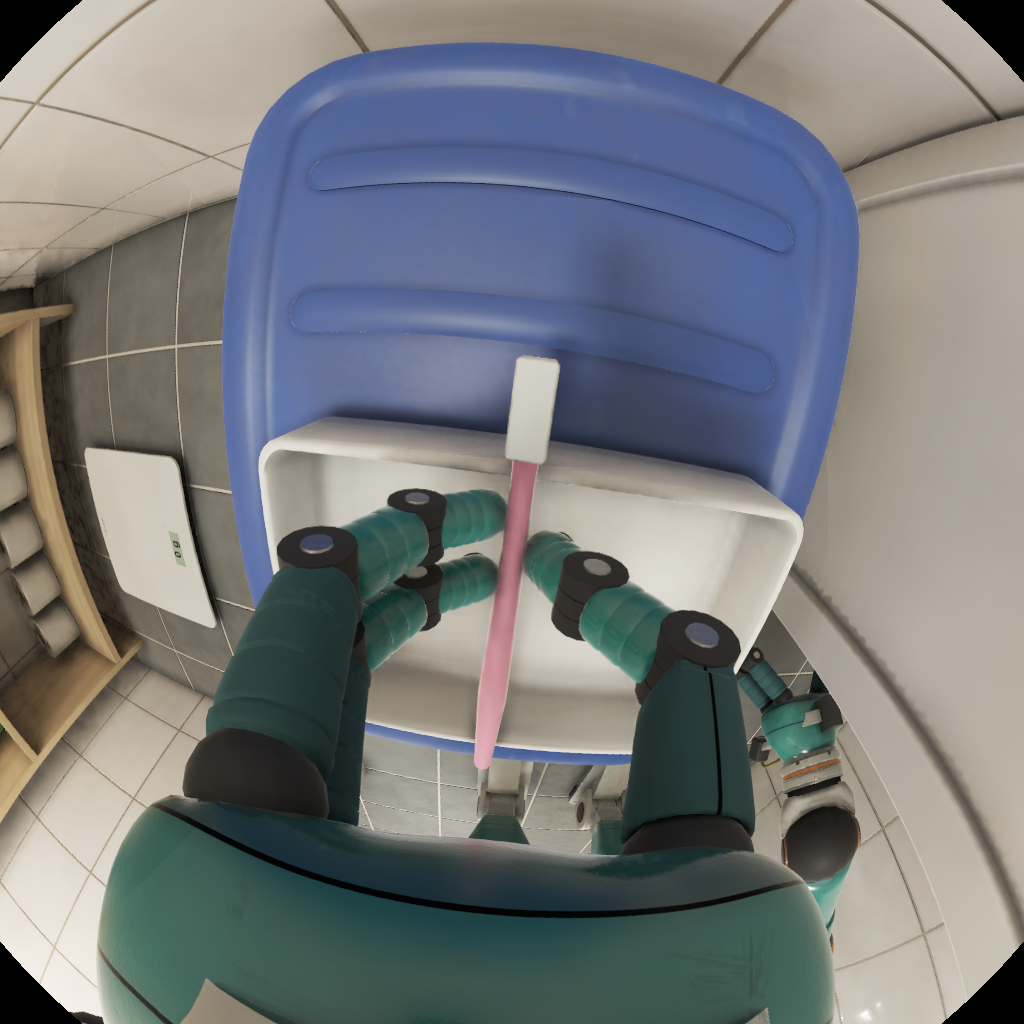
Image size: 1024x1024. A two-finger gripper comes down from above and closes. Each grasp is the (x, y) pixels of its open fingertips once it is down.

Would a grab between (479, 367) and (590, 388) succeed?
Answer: Yes

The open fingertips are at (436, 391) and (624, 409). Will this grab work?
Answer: Yes

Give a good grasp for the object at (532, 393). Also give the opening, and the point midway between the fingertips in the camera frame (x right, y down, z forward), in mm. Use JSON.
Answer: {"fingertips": [[477, 391], [585, 407]], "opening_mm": 33, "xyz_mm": [6, -34, 118]}

